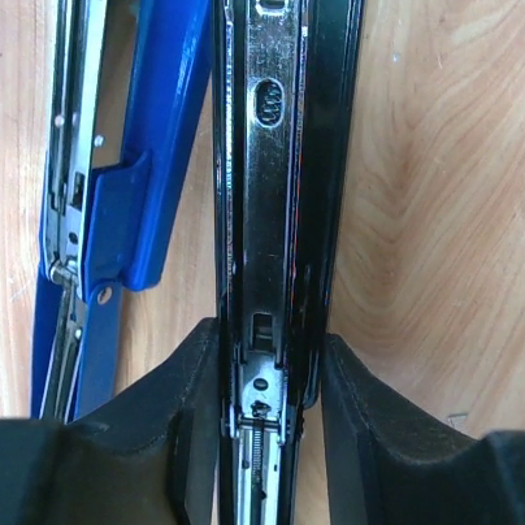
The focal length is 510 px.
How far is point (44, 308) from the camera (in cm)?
17.0
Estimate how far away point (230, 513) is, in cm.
15.2
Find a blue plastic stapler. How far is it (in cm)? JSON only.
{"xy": [134, 20], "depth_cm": 12.8}
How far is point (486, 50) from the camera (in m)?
0.113
